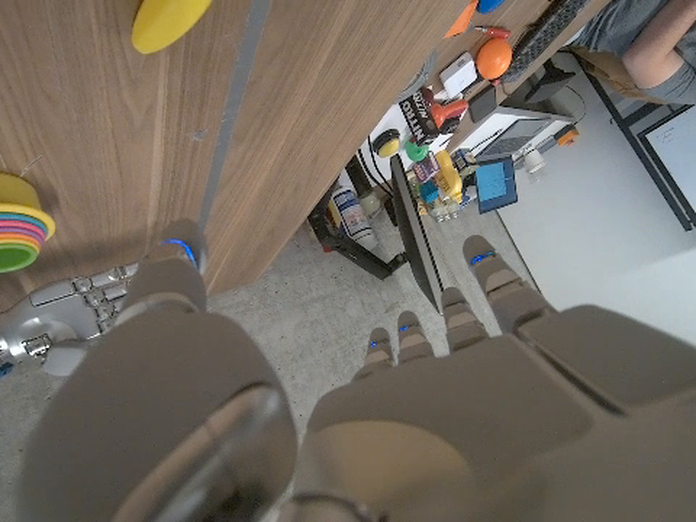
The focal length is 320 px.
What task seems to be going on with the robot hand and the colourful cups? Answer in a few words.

Handling or stacking colourful cups

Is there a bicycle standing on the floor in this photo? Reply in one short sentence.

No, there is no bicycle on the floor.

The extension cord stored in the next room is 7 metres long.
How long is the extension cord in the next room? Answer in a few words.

7 metres

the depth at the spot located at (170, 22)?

Somewhere near 0.25 m.

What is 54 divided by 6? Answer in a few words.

Nine

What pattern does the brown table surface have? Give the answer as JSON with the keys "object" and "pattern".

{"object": "table surface", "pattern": "wood grain"}

